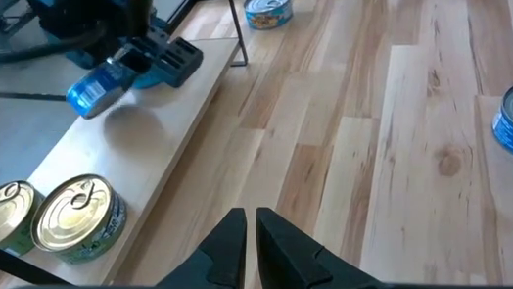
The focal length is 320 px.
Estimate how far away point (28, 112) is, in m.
2.52
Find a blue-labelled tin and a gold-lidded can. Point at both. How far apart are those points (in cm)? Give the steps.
Blue-labelled tin: pixel (262, 15), depth ≈ 53.8 cm
Gold-lidded can: pixel (79, 219), depth ≈ 29.7 cm
Offset across the image ≈ 36.9 cm
Depth offset = 53.8 − 29.7 = 24.1 cm
Total distance = √(offset across the image² + depth offset²) = √(36.9² + 24.1²) = 44.1 cm
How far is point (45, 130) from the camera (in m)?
2.27
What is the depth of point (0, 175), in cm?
208.3
